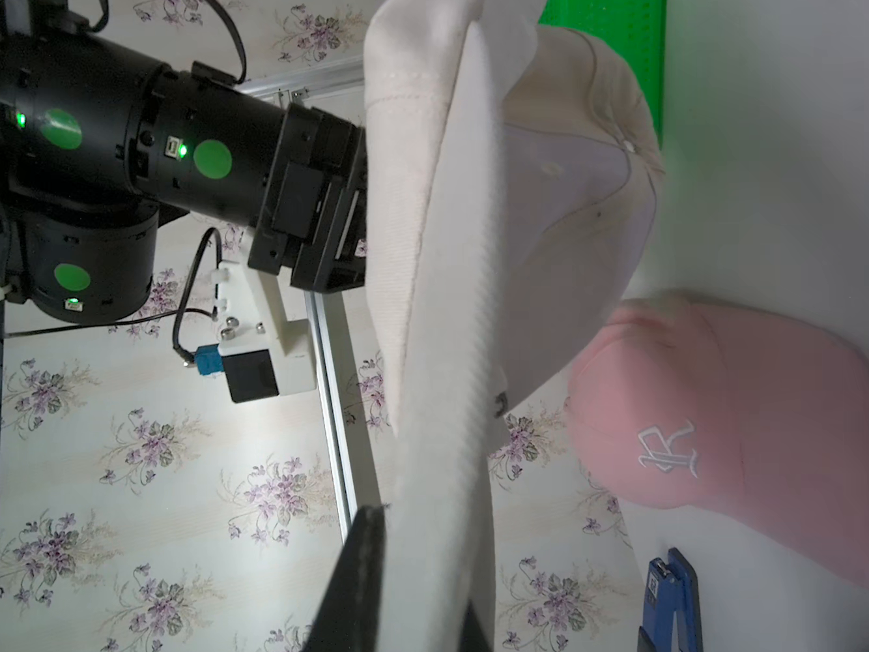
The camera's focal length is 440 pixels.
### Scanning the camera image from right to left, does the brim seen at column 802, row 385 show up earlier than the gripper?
yes

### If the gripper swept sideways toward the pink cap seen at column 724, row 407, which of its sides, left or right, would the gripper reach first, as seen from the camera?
left

